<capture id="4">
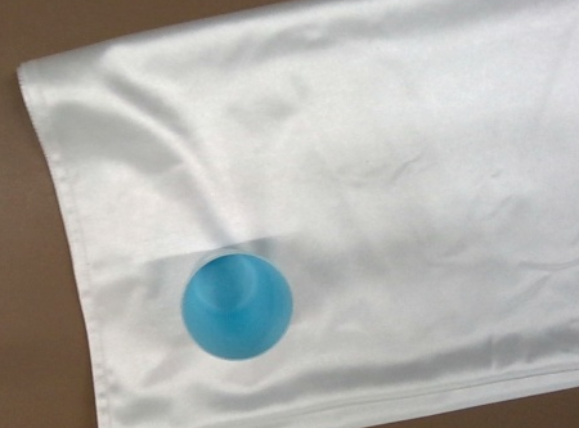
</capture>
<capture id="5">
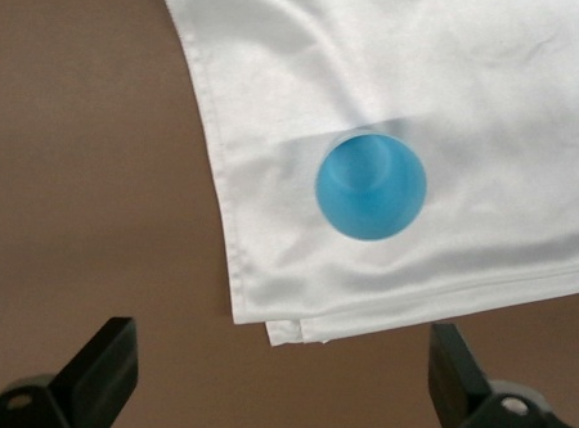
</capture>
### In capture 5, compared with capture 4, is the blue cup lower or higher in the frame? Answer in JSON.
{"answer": "higher"}

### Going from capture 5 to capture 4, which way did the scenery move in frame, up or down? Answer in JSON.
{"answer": "down"}

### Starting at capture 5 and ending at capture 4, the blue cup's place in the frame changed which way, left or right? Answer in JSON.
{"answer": "left"}

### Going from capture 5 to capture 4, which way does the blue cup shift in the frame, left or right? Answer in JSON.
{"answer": "left"}

